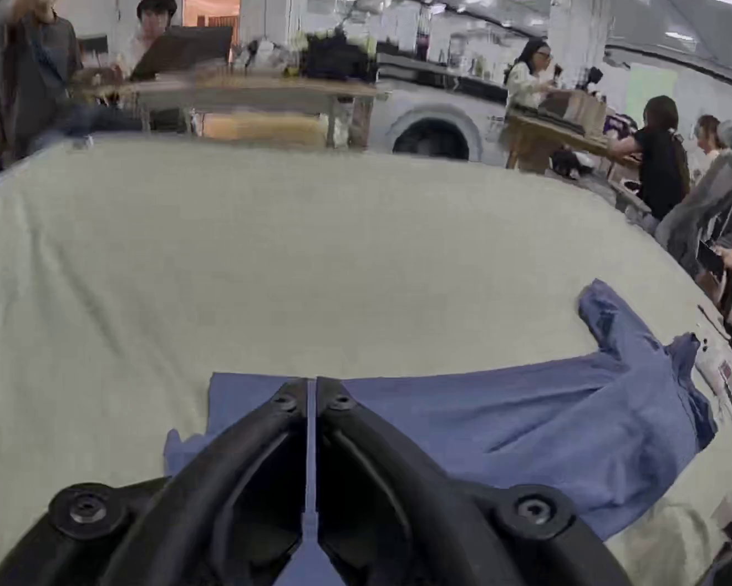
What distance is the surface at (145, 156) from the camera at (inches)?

Approximately 22.2 inches.

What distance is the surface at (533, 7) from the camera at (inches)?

Approximately 185.9 inches.

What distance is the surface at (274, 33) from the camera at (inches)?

Approximately 159.2 inches.

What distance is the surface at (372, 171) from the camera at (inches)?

Approximately 28.0 inches.

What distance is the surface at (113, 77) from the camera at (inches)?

Approximately 23.7 inches.

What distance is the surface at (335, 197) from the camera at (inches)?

Approximately 21.8 inches.

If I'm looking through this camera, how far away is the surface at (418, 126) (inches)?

About 44.7 inches from the camera.

